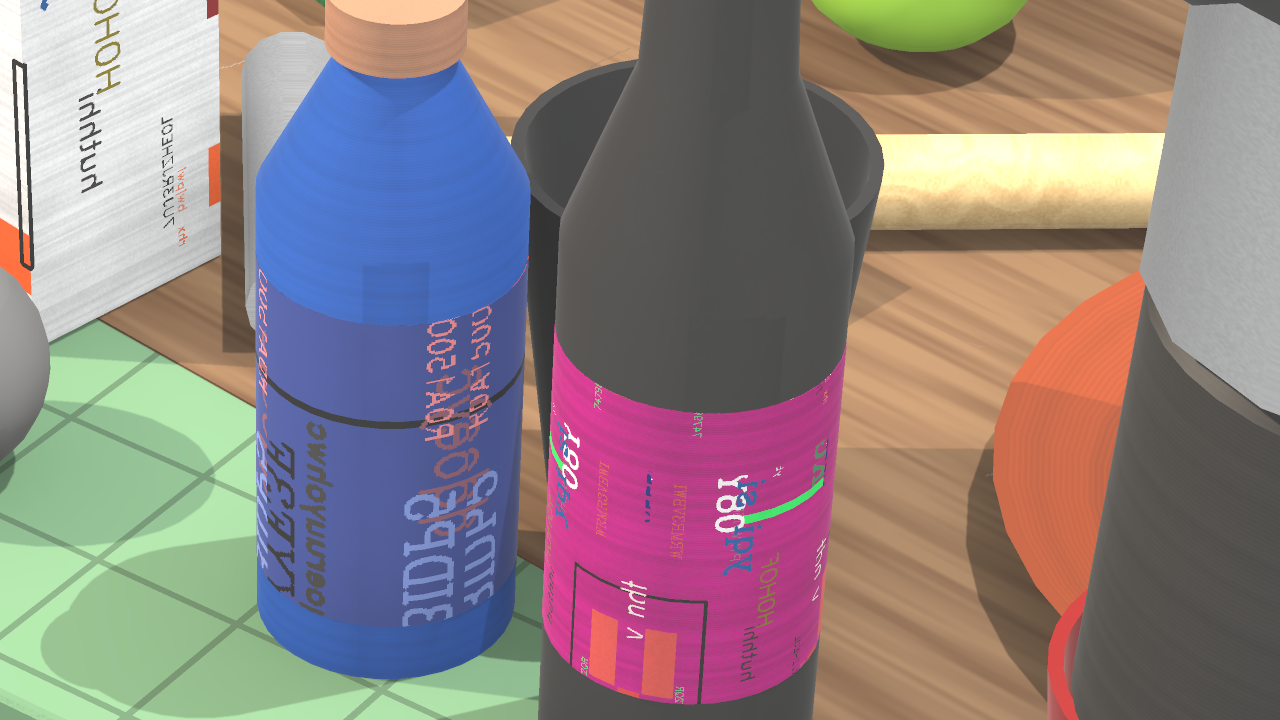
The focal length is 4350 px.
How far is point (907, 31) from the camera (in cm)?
118.5
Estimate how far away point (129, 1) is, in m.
1.044
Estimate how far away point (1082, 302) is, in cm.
108.0
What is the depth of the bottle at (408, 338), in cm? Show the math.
Real span ≈ 5.8 cm
Edge pixels: (256, 337), (524, 340)
Span in pixels = sqrt((524 - 256)^2 + (340 - 337)^2) = 268 px
Depth = focal length * real span / span in pixels = 4350 * 5.8 / 268 = 94.1 cm
